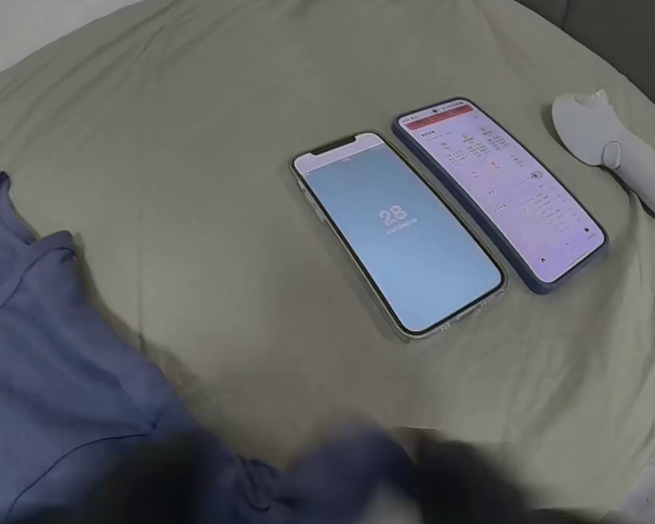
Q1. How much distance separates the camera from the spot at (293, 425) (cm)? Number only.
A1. 14.7

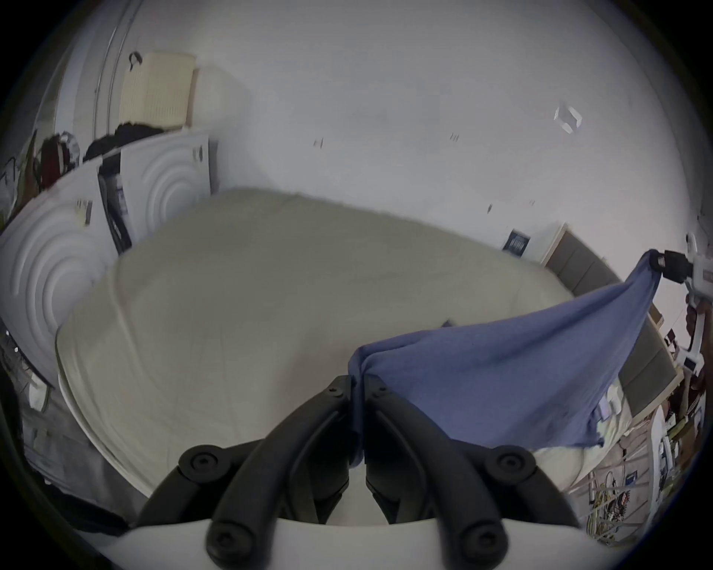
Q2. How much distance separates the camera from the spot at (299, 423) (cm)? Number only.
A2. 6.4

